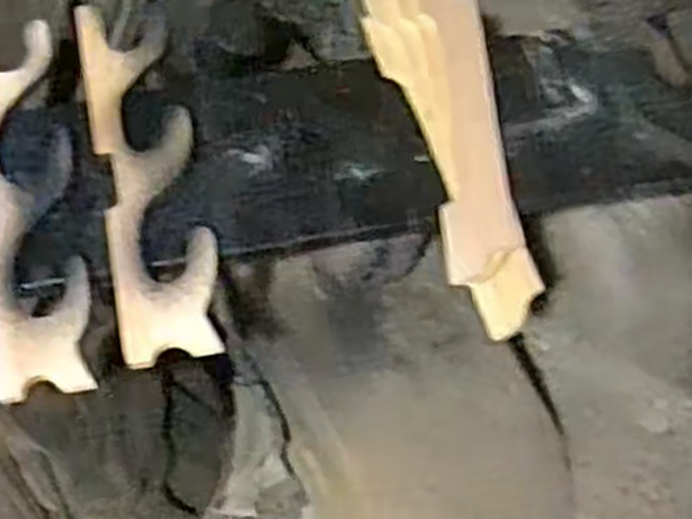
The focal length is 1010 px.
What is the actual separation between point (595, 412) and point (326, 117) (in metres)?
0.402

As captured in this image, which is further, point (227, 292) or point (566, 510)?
point (227, 292)

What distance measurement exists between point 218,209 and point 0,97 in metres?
0.193

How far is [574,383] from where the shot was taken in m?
0.991

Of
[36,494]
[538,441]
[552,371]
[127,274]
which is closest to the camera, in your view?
[127,274]

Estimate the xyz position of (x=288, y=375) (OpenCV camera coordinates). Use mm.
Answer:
(-53, 103, 903)

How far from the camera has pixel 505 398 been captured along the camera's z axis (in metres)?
0.842

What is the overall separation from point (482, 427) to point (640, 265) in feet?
0.779

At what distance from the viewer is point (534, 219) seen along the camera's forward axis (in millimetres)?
1017

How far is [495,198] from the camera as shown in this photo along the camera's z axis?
741 millimetres

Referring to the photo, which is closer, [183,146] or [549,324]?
[183,146]

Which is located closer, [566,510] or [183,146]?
[183,146]

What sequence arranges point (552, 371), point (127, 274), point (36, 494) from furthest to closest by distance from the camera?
point (36, 494) > point (552, 371) > point (127, 274)

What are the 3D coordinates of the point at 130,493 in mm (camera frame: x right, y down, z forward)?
(-193, 208, 887)

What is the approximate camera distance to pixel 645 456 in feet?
3.091

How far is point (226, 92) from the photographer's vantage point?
0.793 metres

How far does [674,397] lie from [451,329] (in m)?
0.237

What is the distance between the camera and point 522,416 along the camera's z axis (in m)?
0.846

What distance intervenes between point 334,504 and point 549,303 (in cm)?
28.7

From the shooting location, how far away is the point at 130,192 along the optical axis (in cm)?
73.2

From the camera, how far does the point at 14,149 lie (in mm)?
748

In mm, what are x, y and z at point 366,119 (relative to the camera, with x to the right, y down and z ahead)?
(16, -112, 802)

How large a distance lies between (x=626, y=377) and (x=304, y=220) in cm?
38.3
